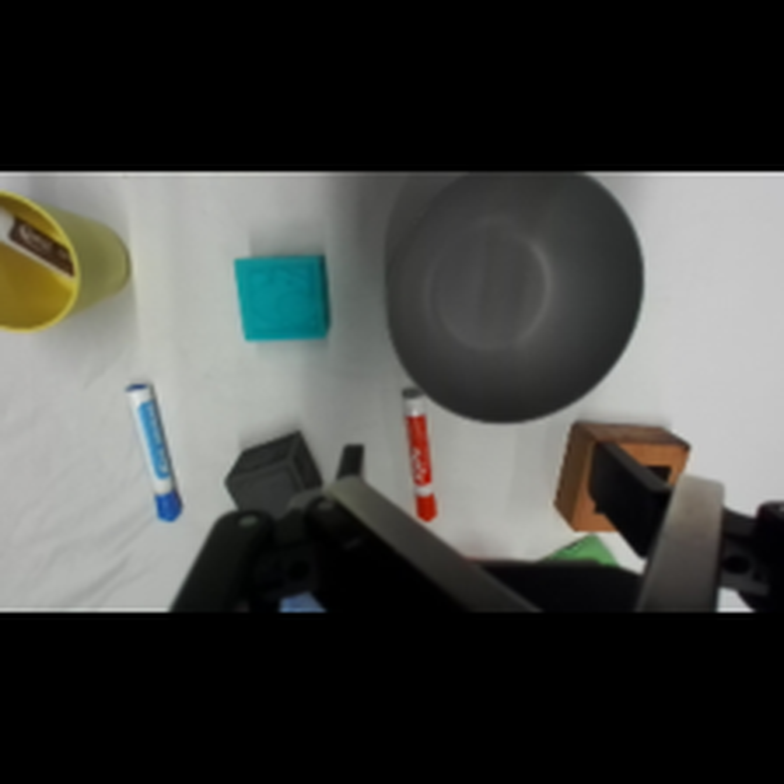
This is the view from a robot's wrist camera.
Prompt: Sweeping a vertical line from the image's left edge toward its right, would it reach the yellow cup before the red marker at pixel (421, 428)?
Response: Yes.

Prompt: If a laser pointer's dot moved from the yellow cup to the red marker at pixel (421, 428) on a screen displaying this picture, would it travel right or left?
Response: Right.

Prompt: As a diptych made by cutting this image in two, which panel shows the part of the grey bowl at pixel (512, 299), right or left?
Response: Right.

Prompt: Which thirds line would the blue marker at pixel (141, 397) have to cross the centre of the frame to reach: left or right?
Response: Right.

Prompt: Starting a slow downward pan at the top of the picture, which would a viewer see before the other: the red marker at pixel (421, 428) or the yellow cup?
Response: The yellow cup.

